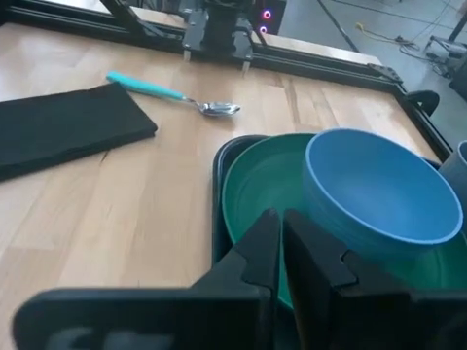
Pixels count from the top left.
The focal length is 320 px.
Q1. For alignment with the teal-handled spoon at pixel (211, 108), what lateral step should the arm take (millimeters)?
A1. Around 72 mm left.

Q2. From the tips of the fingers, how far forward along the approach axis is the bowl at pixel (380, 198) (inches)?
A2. 8.9 in ahead.

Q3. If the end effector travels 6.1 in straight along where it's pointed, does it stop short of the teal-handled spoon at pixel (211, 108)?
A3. yes

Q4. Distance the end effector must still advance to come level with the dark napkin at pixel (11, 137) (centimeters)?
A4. The dark napkin at pixel (11, 137) is 21.9 cm ahead.

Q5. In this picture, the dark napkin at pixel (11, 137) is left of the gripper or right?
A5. I'm going with left.

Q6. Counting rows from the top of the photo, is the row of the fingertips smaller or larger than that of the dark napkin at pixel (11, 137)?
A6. The row number is larger for the fingertips.

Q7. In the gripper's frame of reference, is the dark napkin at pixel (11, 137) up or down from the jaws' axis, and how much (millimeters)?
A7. The up/down move of the end effector in its own frame that lines it up with the dark napkin at pixel (11, 137) is 22 mm down.

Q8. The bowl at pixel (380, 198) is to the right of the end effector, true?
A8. yes

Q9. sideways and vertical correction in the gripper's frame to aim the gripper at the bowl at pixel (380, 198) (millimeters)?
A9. The alignment correction needed for the bowl at pixel (380, 198) in the gripper frame is 130 mm right and 95 mm down.

